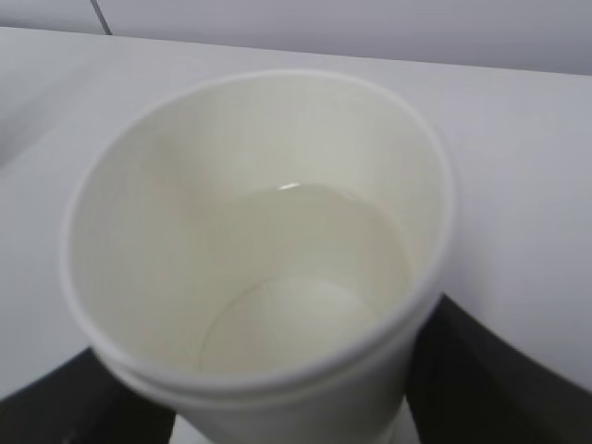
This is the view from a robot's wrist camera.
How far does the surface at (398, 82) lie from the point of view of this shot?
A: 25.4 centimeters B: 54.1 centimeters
A: 25.4 centimeters
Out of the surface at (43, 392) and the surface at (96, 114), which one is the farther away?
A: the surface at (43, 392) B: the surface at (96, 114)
B: the surface at (96, 114)
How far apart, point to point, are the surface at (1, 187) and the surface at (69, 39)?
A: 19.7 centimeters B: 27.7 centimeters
A: 19.7 centimeters
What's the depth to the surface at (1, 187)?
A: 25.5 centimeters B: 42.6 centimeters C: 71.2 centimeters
A: 25.5 centimeters
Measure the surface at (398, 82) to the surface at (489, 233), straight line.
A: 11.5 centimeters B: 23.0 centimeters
A: 11.5 centimeters
